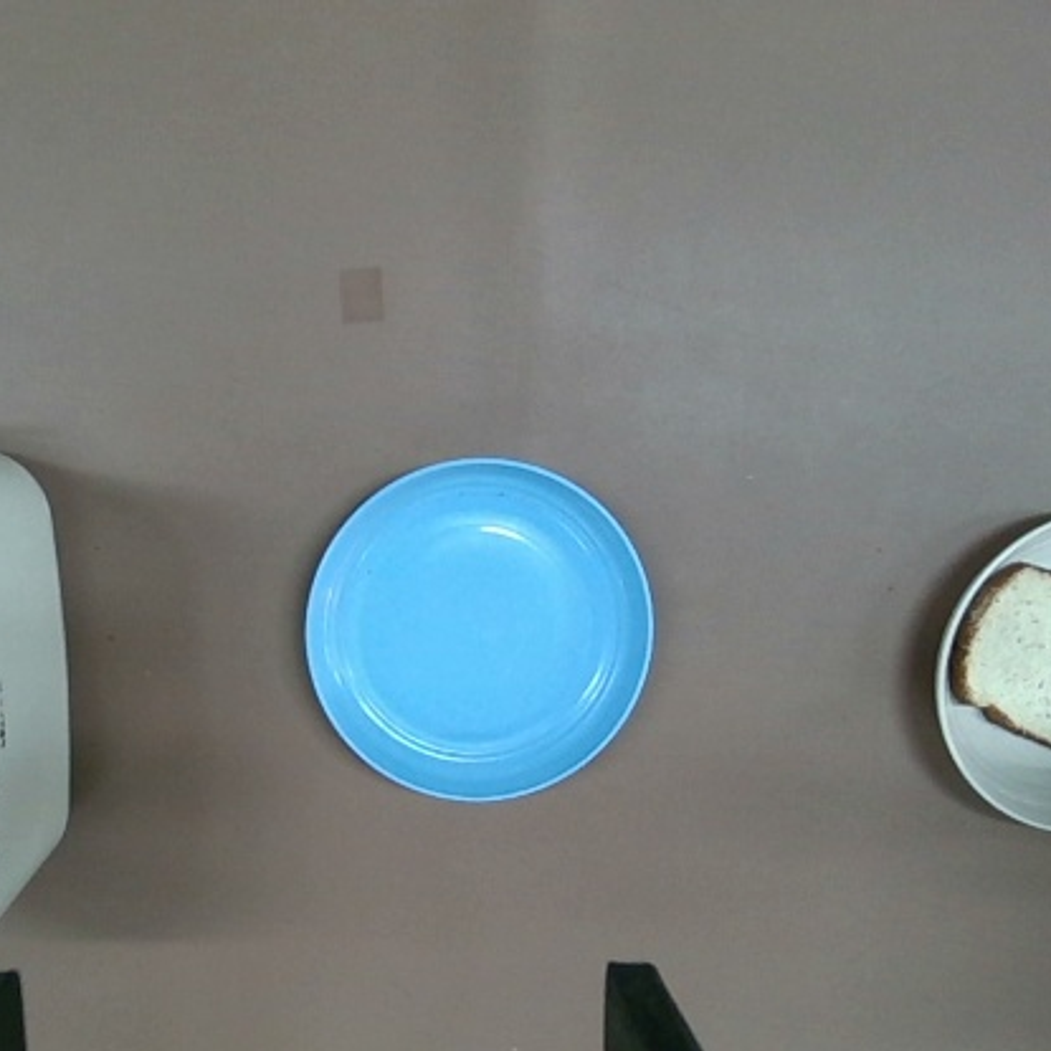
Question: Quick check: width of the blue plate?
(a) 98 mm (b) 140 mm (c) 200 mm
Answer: (c) 200 mm

